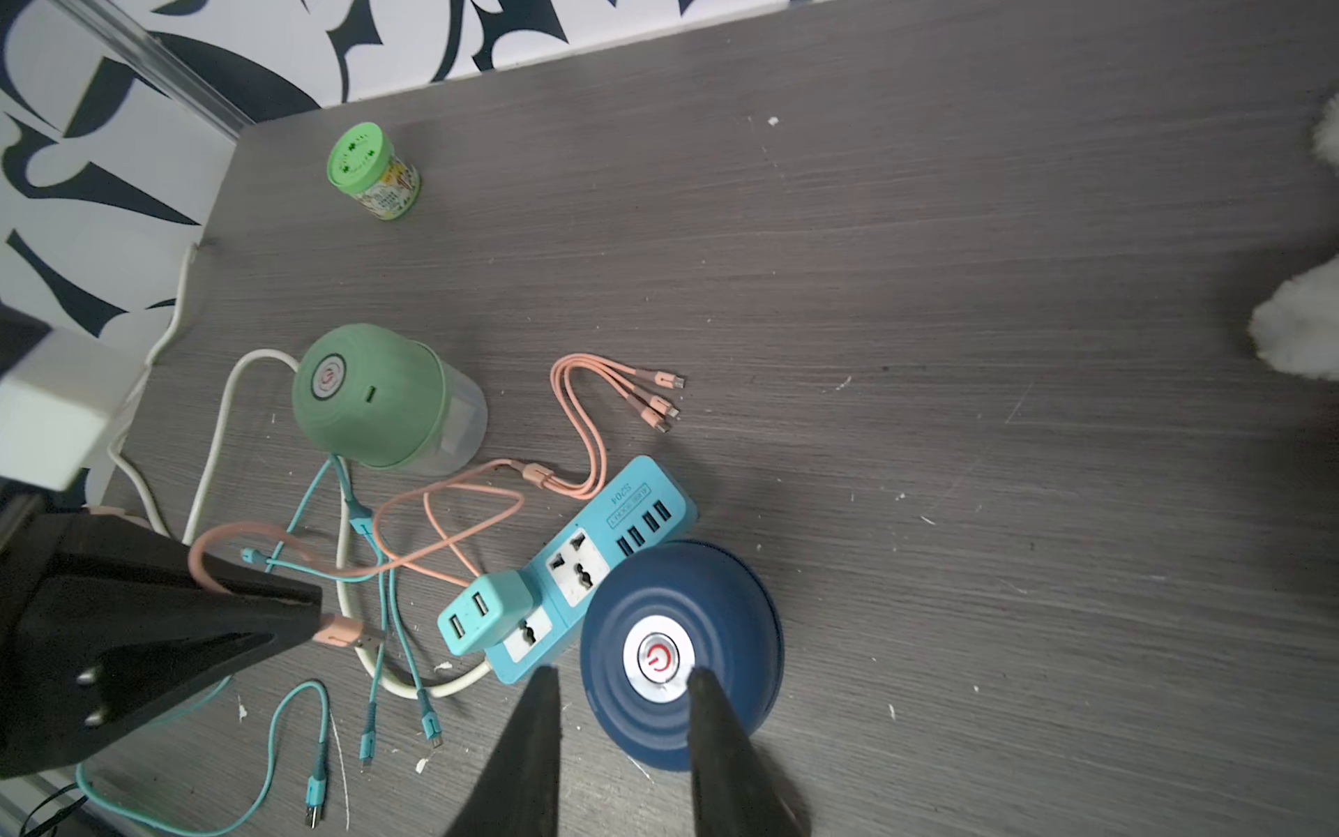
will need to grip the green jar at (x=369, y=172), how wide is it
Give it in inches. 2.2in
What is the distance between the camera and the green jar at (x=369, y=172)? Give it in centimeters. 44.0cm
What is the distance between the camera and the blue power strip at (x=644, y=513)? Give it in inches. 11.4in
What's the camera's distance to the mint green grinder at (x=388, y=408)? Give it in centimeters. 28.8cm
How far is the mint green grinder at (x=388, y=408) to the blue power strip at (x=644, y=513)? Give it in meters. 0.168m
